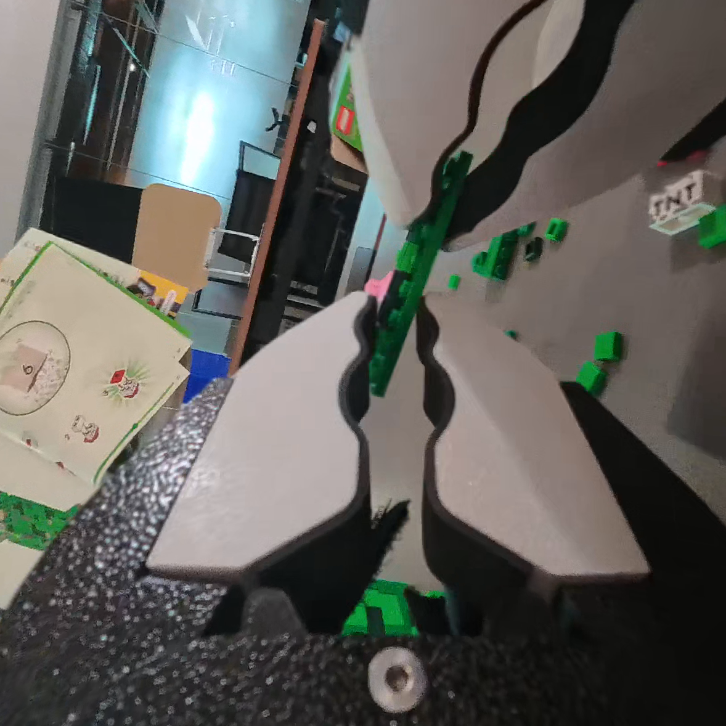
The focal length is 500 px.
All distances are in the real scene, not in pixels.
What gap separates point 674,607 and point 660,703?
0.01m

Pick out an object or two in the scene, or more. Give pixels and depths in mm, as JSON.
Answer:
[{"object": "white printed brick", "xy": [681, 201], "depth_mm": 122}, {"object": "thin green lego plate", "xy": [415, 269], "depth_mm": 119}]

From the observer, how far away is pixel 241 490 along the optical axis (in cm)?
7.6

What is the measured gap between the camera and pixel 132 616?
0.06 metres

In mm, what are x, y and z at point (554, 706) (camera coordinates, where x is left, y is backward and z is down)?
(-19, -49, 33)

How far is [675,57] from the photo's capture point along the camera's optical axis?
2.91 inches

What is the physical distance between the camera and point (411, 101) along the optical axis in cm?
8.9

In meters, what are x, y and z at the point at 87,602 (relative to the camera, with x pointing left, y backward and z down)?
(0.032, -0.063, 0.028)

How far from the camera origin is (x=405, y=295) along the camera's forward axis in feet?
0.40

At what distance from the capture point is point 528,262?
206 millimetres

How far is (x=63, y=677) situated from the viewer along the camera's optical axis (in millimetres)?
57

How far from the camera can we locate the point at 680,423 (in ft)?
0.39
